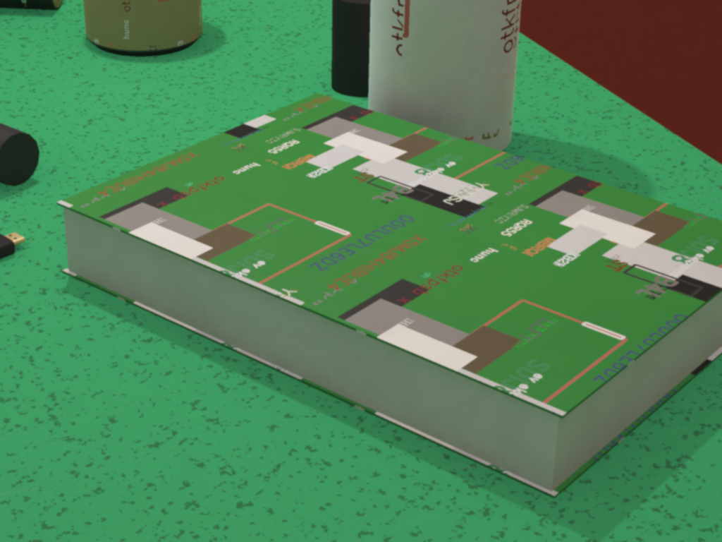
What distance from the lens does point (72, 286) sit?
58.7 cm

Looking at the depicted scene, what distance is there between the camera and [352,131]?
652mm

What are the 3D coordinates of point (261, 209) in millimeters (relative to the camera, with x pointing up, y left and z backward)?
(24, 39, -581)

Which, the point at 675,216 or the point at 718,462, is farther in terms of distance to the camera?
the point at 675,216

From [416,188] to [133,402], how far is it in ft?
0.507

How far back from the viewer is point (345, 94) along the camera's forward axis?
0.777 meters

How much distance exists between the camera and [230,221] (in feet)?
1.873

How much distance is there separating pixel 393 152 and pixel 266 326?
0.133m

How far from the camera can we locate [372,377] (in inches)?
19.91

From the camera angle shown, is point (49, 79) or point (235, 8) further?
point (235, 8)

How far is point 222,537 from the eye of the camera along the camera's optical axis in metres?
0.450

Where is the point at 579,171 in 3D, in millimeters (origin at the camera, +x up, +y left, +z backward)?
(47, -103, -696)

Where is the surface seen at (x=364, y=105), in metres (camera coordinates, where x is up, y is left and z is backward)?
(0.085, -0.002, -0.765)

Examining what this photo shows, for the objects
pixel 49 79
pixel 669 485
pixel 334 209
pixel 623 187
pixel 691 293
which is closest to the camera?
pixel 669 485

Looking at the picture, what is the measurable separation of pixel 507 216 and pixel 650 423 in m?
0.110

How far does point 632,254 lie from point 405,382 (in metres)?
0.112

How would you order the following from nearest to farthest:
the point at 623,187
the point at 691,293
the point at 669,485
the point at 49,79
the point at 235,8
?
the point at 669,485, the point at 691,293, the point at 623,187, the point at 49,79, the point at 235,8

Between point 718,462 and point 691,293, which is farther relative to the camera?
point 691,293

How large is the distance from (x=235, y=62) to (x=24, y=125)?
136 millimetres

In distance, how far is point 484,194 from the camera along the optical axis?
597 mm

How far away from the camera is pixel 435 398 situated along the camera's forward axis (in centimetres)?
49.0

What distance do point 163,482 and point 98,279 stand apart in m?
0.136

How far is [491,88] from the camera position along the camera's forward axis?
678 millimetres
